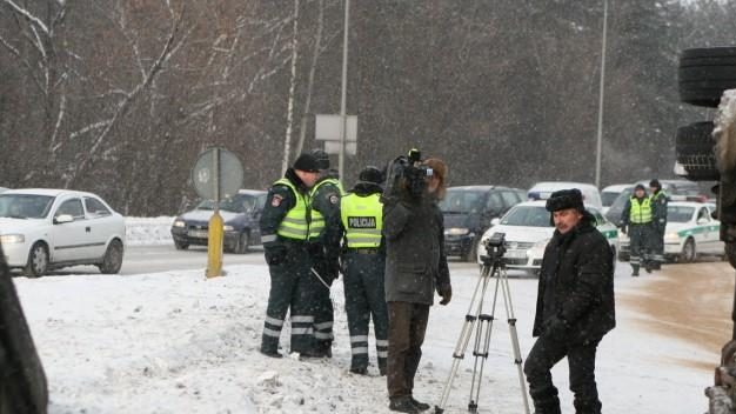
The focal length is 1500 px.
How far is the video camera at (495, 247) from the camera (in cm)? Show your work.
Edge pixels: (494, 232), (494, 266)
True span ≈ 27.4 cm
Span in the image = 266 − 232 = 34 px
Distance = focal length × true span ÷ span in the image = 1500 × 27.4 ÷ 34 = 1208.8 cm
